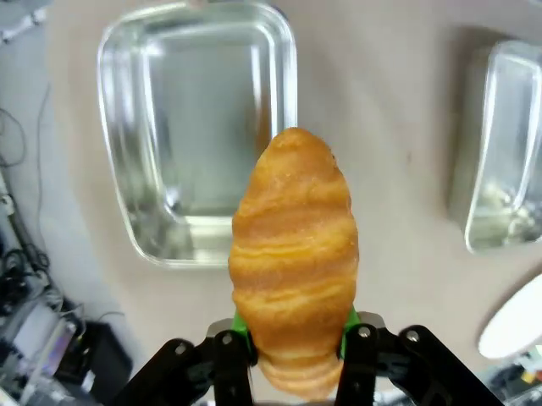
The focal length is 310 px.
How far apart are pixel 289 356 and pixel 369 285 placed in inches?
9.28

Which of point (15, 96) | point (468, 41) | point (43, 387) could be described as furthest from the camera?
point (43, 387)

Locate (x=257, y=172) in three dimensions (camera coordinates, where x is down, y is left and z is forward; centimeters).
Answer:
(-1.3, 0.5, 11.1)

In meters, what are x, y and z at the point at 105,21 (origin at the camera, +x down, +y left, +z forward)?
(-0.157, 0.139, 0.198)

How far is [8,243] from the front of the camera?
1265 millimetres

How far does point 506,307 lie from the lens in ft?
1.092

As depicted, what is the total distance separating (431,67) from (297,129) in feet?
0.599

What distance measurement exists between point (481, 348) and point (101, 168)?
0.578 metres

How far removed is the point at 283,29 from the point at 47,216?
1663 mm

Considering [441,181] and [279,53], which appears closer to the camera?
[279,53]

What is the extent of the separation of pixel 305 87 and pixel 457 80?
0.136 m

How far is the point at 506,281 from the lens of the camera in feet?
1.065

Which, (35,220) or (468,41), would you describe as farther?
(35,220)

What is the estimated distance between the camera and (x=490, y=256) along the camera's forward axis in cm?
30.3

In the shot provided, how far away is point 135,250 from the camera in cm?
30.1

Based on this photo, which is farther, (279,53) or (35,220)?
(35,220)

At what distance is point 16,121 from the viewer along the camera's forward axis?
1.073 metres

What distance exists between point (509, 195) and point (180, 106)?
0.343 metres

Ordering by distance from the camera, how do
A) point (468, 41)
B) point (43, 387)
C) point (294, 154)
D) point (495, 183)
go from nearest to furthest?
point (294, 154)
point (468, 41)
point (495, 183)
point (43, 387)

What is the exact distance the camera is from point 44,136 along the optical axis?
111.9 centimetres

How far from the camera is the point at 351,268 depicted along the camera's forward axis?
10.8cm

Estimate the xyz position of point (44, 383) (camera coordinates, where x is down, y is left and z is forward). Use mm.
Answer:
(981, 1261, 1162)

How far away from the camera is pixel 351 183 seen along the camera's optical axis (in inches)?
10.39
